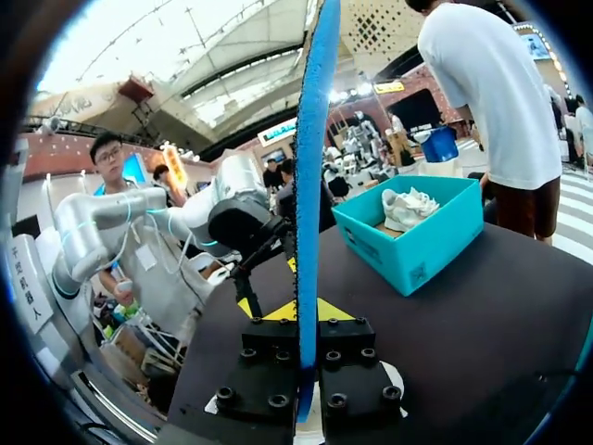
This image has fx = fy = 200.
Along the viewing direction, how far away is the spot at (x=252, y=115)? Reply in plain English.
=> The distance from the camera to the spot at (x=252, y=115) is 618 centimeters.
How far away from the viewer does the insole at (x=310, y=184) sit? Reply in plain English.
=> As far as I can tell, the insole at (x=310, y=184) is 6 centimeters from the camera.
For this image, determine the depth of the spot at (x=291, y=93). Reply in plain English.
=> The image puts the spot at (x=291, y=93) at a depth of 582 centimeters.
